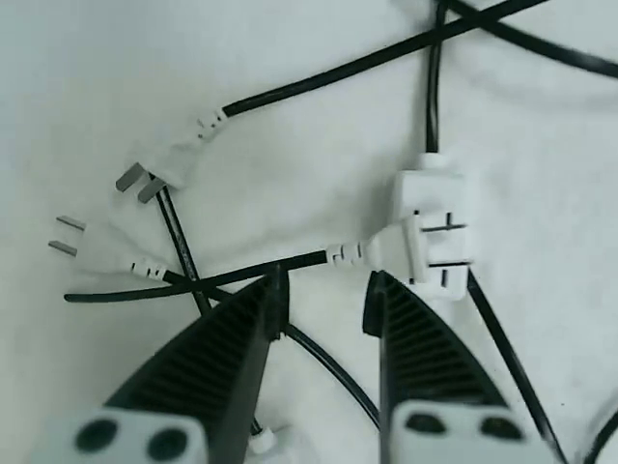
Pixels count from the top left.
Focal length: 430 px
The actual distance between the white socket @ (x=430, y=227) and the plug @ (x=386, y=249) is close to two centimetres.
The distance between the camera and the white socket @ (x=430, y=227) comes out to sixteen centimetres.
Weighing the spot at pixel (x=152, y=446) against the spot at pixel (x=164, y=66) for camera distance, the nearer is the spot at pixel (x=152, y=446).
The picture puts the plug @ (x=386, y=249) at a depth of sixteen centimetres.
